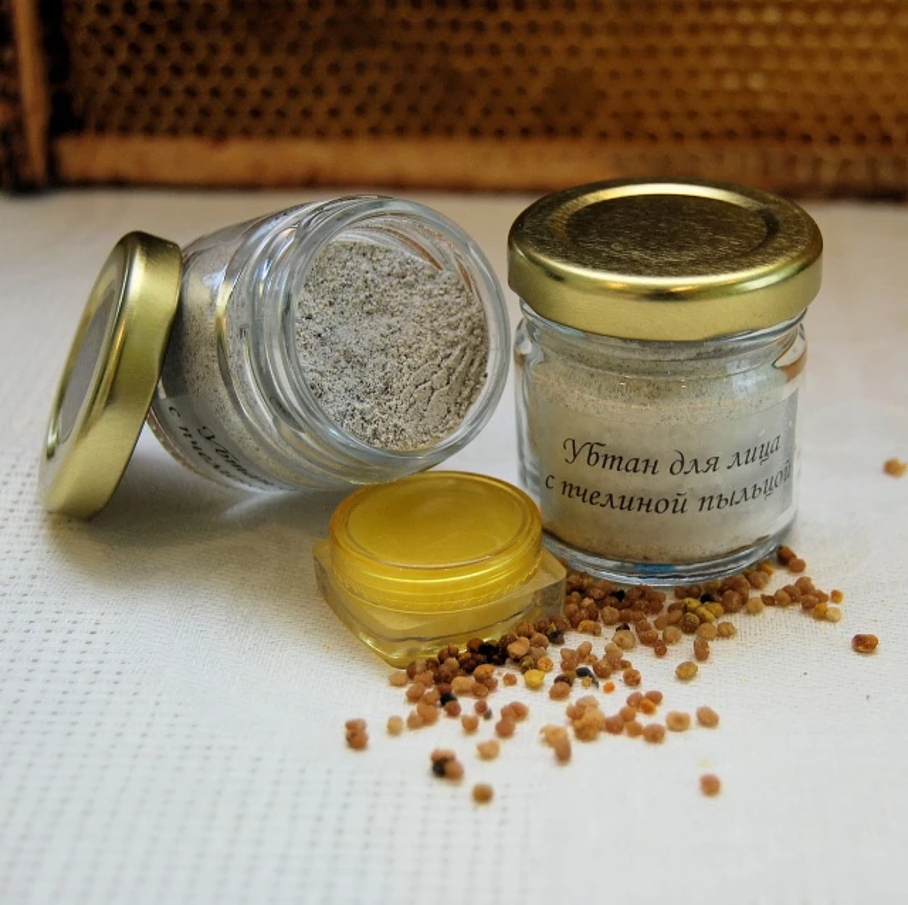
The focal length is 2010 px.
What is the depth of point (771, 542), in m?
0.300
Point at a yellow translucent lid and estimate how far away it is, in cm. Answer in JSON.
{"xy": [434, 542], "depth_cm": 28.8}
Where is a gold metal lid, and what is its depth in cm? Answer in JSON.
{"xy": [664, 260], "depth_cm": 27.6}
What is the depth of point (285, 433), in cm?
28.5
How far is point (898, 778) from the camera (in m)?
0.256
